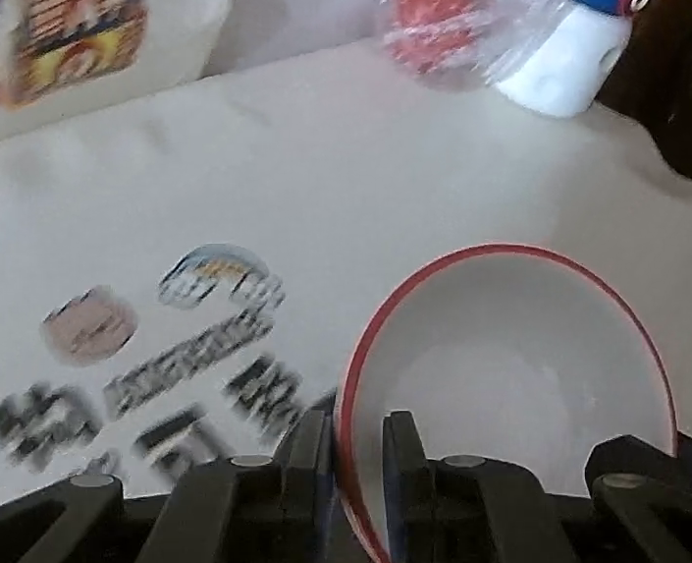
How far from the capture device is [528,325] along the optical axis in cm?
17.9

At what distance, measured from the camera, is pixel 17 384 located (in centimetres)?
28.6

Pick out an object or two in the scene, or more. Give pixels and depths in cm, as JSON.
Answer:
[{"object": "table", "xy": [451, 168], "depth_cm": 48.3}]

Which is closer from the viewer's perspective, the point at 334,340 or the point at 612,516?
the point at 612,516

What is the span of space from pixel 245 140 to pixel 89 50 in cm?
11.0

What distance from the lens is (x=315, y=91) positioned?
1.599ft

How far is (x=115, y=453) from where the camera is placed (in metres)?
0.285

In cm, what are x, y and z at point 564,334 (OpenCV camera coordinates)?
(5.5, 1.4, 17.9)

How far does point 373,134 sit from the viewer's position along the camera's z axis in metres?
0.479

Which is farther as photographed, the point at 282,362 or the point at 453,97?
the point at 453,97

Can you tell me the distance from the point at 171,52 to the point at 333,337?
20.0 centimetres

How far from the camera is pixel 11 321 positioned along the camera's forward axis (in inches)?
11.95

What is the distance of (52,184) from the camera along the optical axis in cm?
36.1

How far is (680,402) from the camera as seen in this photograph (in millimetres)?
410

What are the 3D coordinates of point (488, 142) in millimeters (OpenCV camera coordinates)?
(103, -100, 519)

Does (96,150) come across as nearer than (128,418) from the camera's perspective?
No

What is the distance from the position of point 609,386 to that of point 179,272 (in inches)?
9.23

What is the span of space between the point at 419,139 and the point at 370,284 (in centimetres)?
14.6
